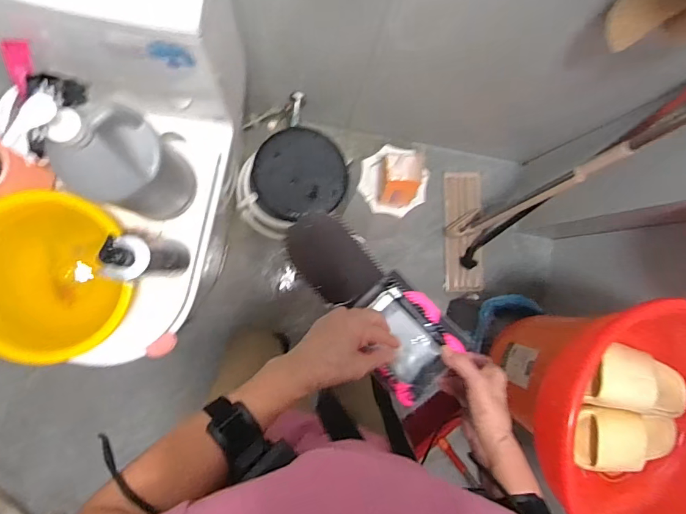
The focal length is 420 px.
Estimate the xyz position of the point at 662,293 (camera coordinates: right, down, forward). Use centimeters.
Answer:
(72.3, 8.4, 94.6)

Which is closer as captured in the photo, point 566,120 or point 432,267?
point 566,120

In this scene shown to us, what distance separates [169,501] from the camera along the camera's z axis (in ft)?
1.12

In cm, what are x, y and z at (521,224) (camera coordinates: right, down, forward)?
(54.7, -10.0, 128.4)

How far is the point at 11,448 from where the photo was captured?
117.3 cm

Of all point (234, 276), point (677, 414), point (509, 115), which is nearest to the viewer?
point (677, 414)

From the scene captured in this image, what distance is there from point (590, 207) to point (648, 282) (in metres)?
0.23

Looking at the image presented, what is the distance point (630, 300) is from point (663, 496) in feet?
1.57

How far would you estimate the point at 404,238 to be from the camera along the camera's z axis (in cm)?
134.9

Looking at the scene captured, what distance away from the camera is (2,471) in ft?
3.81

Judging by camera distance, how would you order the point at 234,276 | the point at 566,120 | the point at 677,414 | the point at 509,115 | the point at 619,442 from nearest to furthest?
1. the point at 619,442
2. the point at 677,414
3. the point at 566,120
4. the point at 509,115
5. the point at 234,276

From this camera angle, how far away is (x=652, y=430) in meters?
0.74

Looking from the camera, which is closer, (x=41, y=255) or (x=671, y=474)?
(x=671, y=474)

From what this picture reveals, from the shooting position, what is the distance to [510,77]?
3.467 feet

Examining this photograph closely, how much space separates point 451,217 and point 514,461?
975mm

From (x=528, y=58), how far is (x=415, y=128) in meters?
0.41

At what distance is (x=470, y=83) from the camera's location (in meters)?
1.15

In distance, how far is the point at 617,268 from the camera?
1054 millimetres

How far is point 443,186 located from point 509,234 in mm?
254

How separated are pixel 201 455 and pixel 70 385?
111.4 cm

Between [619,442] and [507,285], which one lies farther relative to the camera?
[507,285]

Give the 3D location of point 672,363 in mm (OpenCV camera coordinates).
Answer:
(577, 187, 732)

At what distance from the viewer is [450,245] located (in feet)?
4.37
